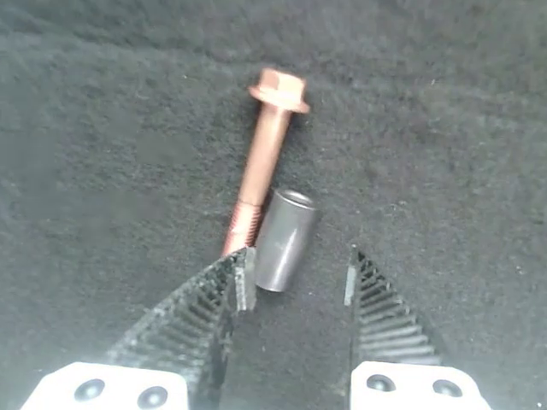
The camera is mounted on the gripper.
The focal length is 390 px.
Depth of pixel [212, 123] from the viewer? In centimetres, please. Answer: 15.3 centimetres
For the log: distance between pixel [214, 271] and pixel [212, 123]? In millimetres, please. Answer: 63 millimetres
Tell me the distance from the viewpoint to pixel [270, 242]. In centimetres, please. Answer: 14.9 centimetres
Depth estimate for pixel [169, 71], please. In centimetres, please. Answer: 15.2 centimetres
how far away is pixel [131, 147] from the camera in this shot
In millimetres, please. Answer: 163 millimetres
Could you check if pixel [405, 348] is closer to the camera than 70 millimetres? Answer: no
